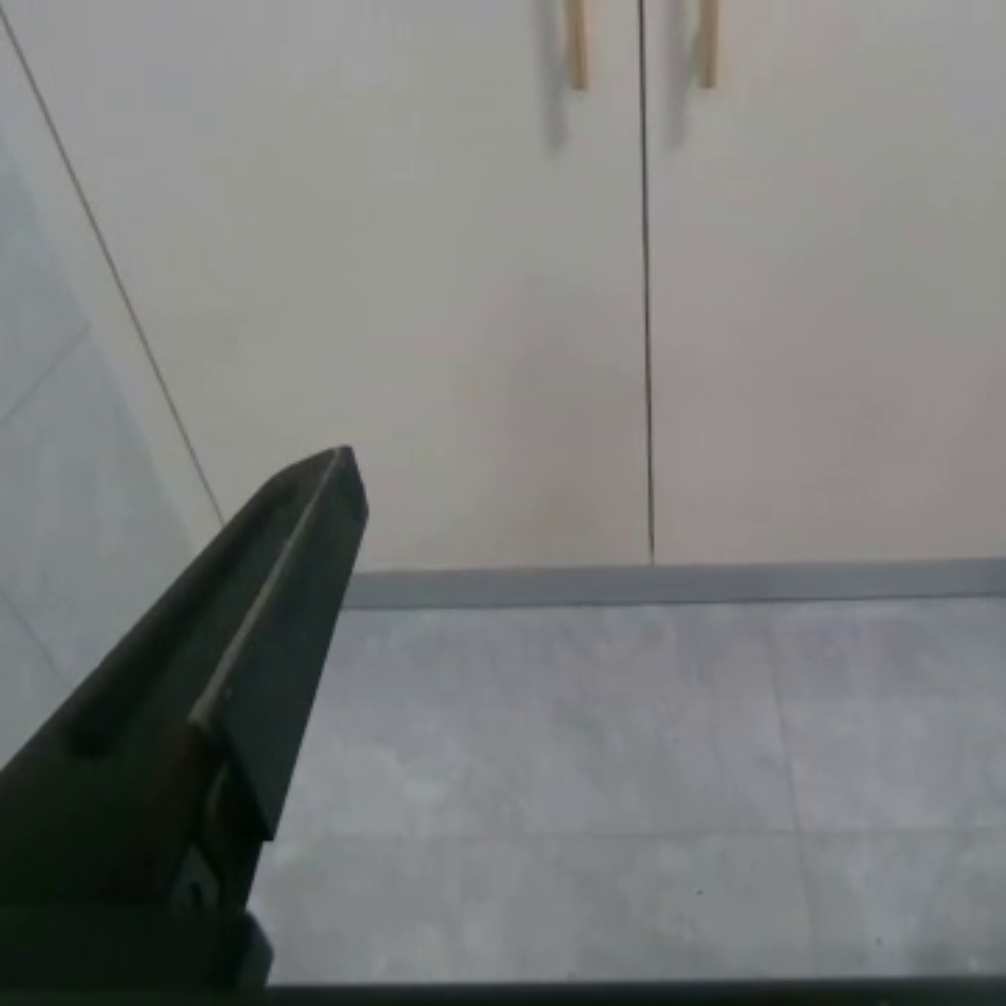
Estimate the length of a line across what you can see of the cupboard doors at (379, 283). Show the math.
Physical size ~ 39.4 cm
Endpoints: (124, 283), (644, 283)
Apparent size = 644 - 124 = 520 px
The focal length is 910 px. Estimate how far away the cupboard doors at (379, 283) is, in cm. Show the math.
Distance from the camera = focal length * physical size / apparent size = 910 * 39.4 / 520 = 69.0 cm
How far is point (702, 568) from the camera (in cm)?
98.2
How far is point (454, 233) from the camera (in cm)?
66.5
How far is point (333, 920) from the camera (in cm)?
76.2
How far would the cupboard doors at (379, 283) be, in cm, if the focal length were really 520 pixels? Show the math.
Distance from the camera = focal length * physical size / apparent size = 520 * 39.4 / 520 = 39.4 cm
